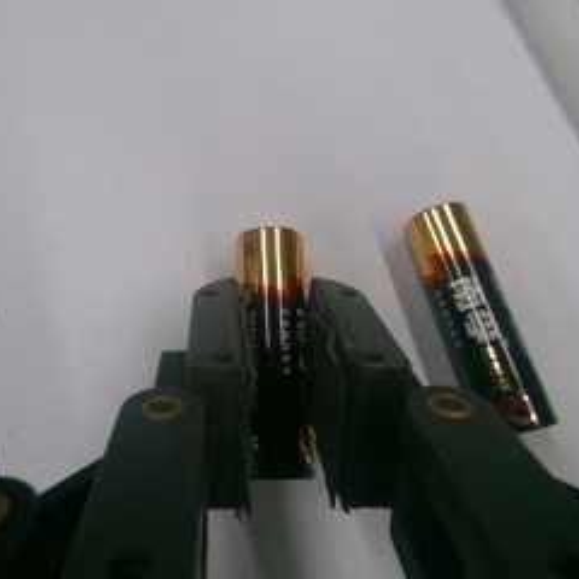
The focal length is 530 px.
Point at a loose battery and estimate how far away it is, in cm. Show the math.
Position in the image: (476, 317)
Endpoints: (427, 211), (520, 430)
Span in pixels = sqrt((520 - 427)^2 + (430 - 211)^2) = 238 px
True span ≈ 4.8 cm
Distance from the camera = focal length * true span / span in pixels = 530 * 4.8 / 238 = 10.7 cm
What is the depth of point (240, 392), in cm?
7.2
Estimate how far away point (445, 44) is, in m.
0.146
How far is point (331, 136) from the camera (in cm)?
13.5
